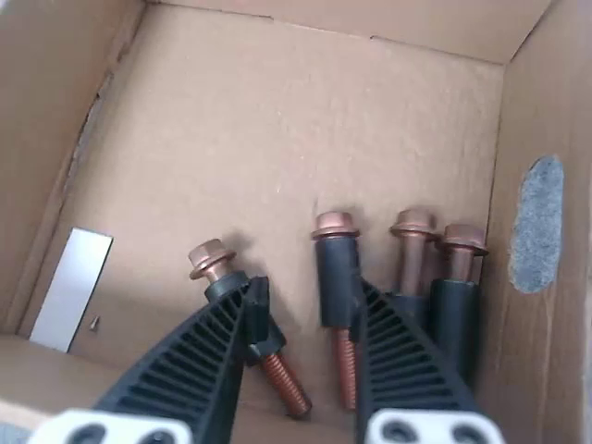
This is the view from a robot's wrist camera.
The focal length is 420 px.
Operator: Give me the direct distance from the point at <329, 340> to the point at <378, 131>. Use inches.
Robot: 4 inches
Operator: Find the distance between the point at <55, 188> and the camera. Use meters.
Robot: 0.18 meters
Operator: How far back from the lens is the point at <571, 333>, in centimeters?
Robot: 11 centimeters
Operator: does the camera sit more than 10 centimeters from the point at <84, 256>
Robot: yep
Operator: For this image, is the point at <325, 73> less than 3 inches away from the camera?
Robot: nope
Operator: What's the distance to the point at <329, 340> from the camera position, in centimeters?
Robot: 17 centimeters
